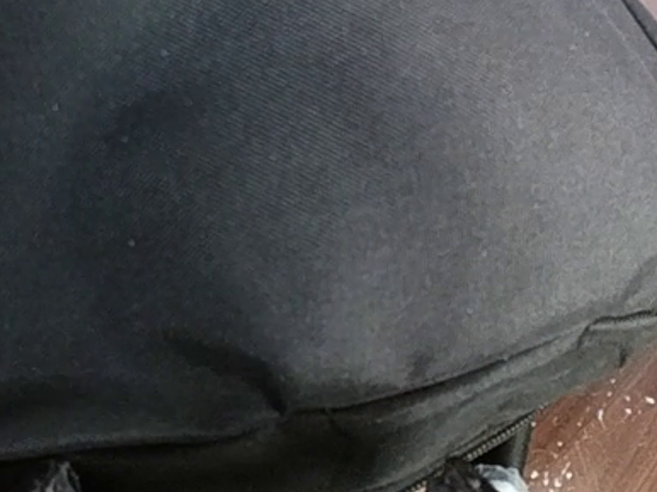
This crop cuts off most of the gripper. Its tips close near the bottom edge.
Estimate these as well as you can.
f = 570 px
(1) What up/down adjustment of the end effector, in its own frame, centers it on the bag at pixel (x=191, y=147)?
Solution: up: 56mm
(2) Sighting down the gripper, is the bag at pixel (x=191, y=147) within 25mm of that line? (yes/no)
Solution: no
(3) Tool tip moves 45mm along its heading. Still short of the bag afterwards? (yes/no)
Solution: no
